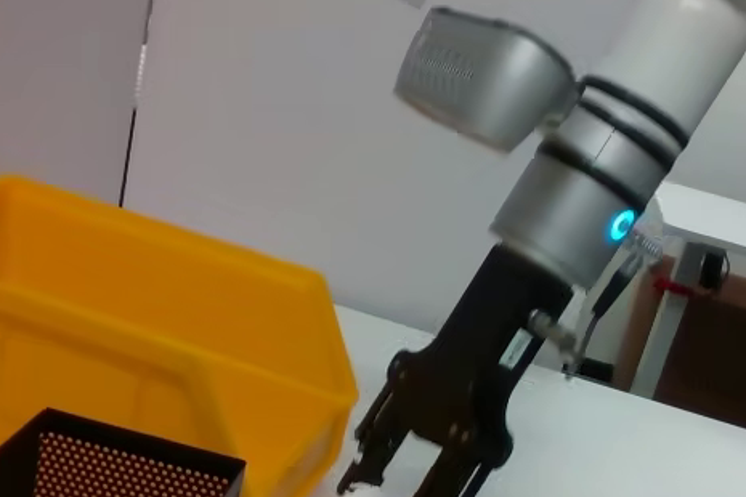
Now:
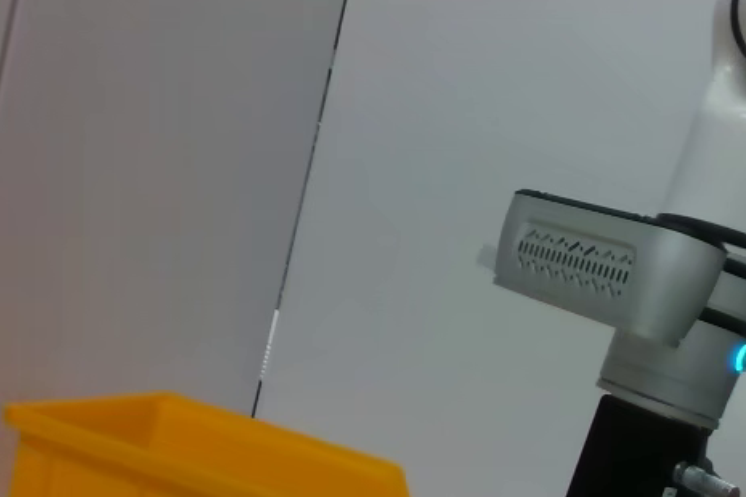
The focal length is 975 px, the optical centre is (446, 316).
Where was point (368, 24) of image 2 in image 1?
out of view
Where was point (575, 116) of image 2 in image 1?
out of view
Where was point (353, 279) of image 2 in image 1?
[238, 9]
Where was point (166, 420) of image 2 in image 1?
[22, 213]
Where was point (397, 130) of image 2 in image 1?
out of view
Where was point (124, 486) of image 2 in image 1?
out of view
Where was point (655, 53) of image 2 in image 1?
out of view
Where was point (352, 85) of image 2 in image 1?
out of view
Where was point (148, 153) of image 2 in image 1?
out of view
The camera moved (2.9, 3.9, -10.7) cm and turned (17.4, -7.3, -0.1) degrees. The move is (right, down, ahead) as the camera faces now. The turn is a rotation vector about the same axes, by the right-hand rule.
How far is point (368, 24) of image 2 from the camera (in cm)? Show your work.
Same point in image 1: out of view, so can't triangulate
Depth by eye ≈ 93.8 cm
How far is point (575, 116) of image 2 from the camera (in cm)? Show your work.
Same point in image 1: out of view, so can't triangulate
Depth by eye ≈ 88.2 cm
